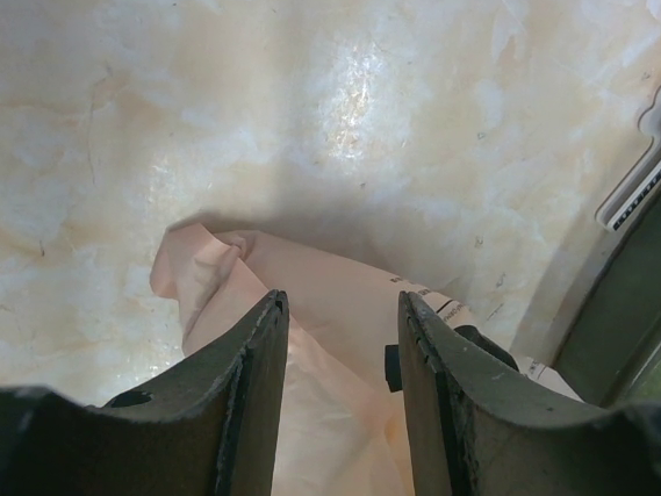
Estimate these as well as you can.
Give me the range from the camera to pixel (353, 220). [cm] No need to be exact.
24 centimetres
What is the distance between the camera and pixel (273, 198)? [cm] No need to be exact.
22 centimetres
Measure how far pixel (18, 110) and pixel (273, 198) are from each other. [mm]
100 millimetres
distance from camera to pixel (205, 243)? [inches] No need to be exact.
8 inches
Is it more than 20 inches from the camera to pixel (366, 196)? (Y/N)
N
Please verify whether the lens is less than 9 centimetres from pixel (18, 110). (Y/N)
N
